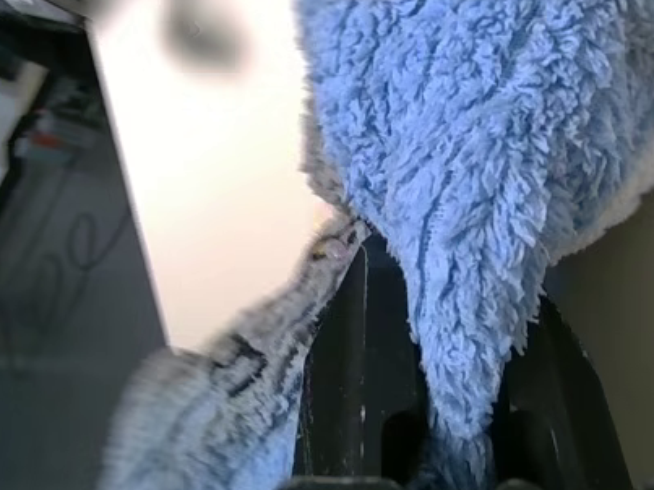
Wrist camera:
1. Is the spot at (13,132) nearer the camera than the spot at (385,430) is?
nope
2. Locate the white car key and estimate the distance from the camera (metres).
This image doesn't seem to have a white car key in it.
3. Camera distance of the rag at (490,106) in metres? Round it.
The z-distance from the camera to the rag at (490,106) is 0.08 m.
